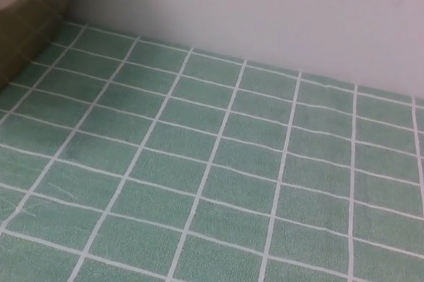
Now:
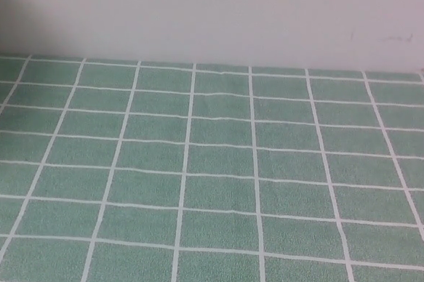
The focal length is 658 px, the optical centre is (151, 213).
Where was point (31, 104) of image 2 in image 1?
[136, 85]
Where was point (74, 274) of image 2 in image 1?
[163, 262]
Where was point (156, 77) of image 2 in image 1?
[260, 79]
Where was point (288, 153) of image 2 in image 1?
[386, 181]
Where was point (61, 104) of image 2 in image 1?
[165, 90]
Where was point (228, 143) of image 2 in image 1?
[326, 159]
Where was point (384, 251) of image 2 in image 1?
out of view
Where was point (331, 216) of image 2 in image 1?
out of view
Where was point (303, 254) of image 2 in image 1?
out of view
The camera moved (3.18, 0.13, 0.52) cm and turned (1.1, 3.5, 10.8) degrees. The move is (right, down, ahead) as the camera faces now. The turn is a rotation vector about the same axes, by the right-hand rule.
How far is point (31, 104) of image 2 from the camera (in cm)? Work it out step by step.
Match in image 1: (136, 85)
Lens distortion: small
Corrected for the turn = (136, 85) rotated by (-1.1, -3.5, -10.8) degrees = (73, 106)
Shift in x = 73 − 31 = 42 px
Pixels from centre = 73 − 151 = -78 px
Depth = (focal length × move right − pixels from centre × move ahead) / shift = (658 × 3.18 − (-78) × 0.52) / 42 = (2092.44 − (-40.56)) / 42 = 2133 / 42 = 50.8 cm
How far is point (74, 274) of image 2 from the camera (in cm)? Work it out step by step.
Match in image 1: (163, 262)
Lens distortion: small
Corrected for the turn = (163, 262) rotated by (-1.1, -3.5, -10.8) degrees = (133, 275)
Shift in x = 133 − 74 = 59 px
Pixels from centre = 133 − 151 = -18 px
Depth = (focal length × move right − pixels from centre × move ahead) / shift = (658 × 3.18 − (-18) × 0.52) / 59 = (2092.44 − (-9.36)) / 59 = 2101.8 / 59 = 35.6 cm
